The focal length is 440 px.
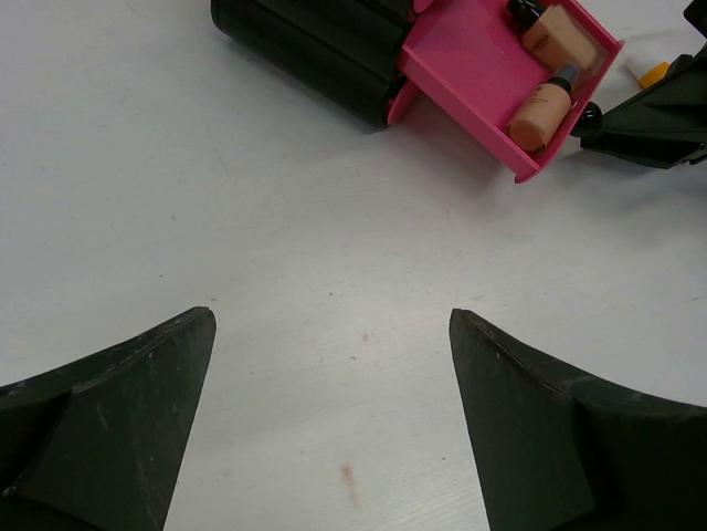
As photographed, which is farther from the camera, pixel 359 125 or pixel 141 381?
pixel 359 125

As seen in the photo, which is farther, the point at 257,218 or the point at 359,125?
the point at 359,125

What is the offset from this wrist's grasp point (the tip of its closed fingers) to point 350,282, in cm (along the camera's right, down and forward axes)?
(1.0, -0.6, 21.6)

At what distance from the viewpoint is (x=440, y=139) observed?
42.2 centimetres

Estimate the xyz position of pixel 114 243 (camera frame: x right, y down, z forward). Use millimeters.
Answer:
(-193, -22, 359)

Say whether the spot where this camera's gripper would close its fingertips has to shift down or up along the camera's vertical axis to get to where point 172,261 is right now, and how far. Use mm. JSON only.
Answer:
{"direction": "up", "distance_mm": 23}

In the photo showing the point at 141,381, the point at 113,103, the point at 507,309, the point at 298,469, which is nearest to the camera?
the point at 141,381

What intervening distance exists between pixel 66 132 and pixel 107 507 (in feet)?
1.33

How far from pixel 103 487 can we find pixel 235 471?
249 millimetres

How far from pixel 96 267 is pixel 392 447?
0.28 meters

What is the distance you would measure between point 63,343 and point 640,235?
0.51 m

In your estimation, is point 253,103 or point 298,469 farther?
point 253,103

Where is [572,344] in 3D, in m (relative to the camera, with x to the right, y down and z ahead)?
(0.192, 0.063, 0.364)

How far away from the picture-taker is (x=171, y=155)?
1.284 ft

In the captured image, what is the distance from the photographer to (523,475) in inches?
3.45

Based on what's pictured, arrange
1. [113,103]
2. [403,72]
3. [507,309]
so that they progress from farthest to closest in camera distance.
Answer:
[113,103] > [507,309] > [403,72]

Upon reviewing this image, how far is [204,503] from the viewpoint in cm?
30.2

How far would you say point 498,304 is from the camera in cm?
37.0

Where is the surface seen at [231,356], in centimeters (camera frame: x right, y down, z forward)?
(-8.8, 6.8, 33.7)

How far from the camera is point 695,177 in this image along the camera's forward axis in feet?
1.42

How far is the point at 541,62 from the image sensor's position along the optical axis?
393 mm

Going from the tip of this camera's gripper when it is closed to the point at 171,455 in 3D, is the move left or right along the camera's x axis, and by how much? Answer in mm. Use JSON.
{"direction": "left", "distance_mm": 42}

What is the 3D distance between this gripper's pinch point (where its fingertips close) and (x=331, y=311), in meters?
0.21

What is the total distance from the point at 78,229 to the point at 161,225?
0.07m

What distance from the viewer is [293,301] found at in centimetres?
35.6

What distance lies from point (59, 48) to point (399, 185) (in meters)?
0.36

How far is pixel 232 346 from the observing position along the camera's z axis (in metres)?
0.34
